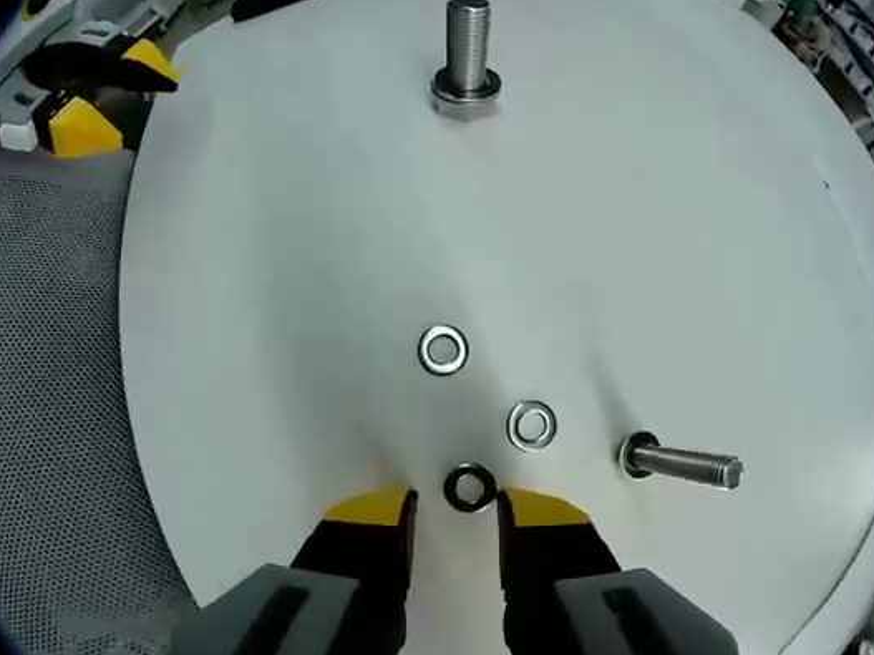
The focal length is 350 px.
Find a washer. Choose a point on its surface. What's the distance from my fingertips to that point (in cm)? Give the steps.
Where the fingertips would meet: at (470, 482), depth ≈ 12.8 cm
Washer: at (440, 332), depth ≈ 13.7 cm
Ahead = object depth − fingertip depth = 13.7 − 12.8 = 0.9 cm
Right of the fingertips ≈ -1.2 cm
Down from the fingertips ≈ -5.8 cm
Straight-line distance = √(ahead² + right² + down²) = √(0.9² + (-1.2)² + (-5.8)²) = 6.0 cm
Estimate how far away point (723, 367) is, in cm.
13.0
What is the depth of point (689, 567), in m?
0.111
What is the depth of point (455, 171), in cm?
15.3
